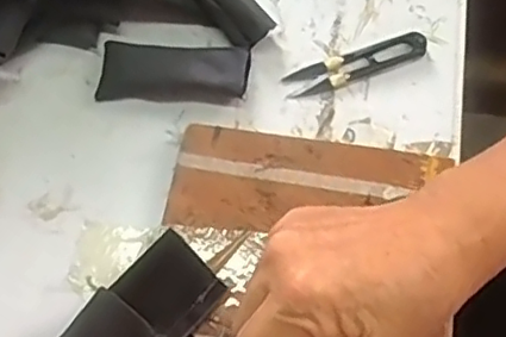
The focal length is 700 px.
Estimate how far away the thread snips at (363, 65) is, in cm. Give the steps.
Edges: (286, 96), (427, 47)
True span: about 10.3 cm
Apparent span = sqrt((427 - 286)^2 + (96 - 47)^2) = 149 px
Distance = focal length * true span / apparent span = 700 * 10.3 / 149 = 48.4 cm
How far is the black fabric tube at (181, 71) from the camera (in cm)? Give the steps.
Edges: (102, 70), (249, 71)
True span: about 10.1 cm
Apparent span = sqrt((249 - 102)^2 + (71 - 70)^2) = 147 px
Distance = focal length * true span / apparent span = 700 * 10.1 / 147 = 48.1 cm
